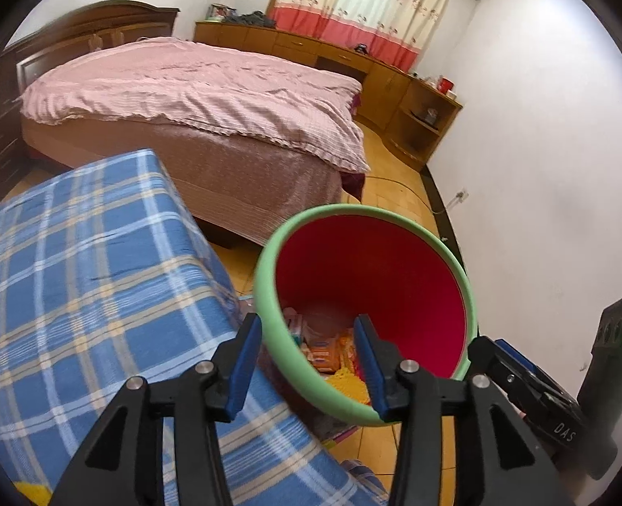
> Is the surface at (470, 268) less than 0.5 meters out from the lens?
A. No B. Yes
A
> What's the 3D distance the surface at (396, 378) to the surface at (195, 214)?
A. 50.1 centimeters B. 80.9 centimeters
B
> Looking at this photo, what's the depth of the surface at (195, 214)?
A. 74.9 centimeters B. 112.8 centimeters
A
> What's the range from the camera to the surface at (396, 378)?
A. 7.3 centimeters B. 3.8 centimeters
A
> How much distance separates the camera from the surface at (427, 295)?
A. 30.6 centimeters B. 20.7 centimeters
A
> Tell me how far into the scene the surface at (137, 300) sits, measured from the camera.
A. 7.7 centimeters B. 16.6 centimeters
B
